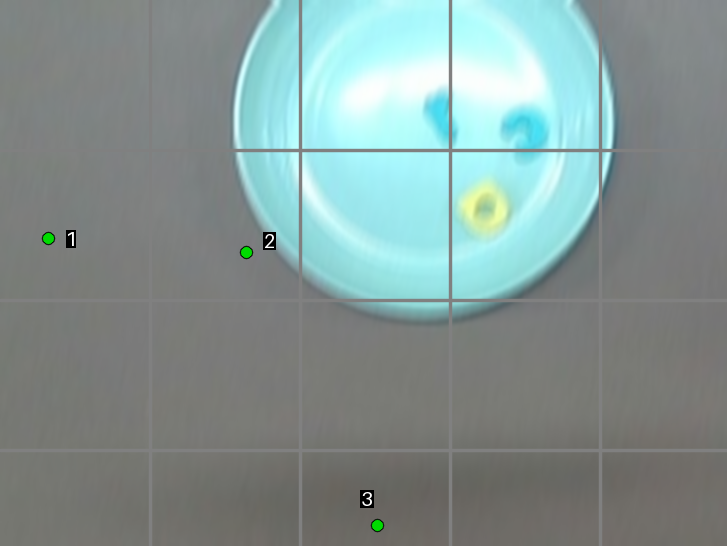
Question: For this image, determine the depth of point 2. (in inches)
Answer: ~23.9 inches

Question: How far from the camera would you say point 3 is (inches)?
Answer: ~23.9 inches

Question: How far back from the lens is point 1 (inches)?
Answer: ~24.4 inches

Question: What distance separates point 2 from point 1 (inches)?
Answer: ~4.3 inches

